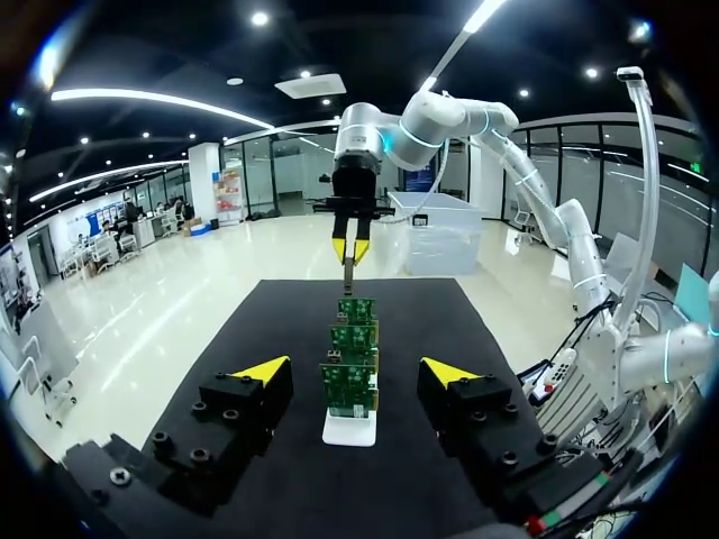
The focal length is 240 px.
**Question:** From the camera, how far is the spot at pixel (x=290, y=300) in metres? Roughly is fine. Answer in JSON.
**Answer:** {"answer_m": 0.7}

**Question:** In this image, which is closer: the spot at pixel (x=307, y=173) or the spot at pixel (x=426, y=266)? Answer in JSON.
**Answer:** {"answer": "spot at pixel (x=426, y=266)"}

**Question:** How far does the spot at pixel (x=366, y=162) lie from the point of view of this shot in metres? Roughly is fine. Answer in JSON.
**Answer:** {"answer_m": 0.3}

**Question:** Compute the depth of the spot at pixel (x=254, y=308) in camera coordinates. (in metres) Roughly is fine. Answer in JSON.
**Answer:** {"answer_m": 0.6}

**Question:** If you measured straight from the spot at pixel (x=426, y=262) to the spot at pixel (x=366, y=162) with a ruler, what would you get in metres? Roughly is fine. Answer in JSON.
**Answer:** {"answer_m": 2.3}

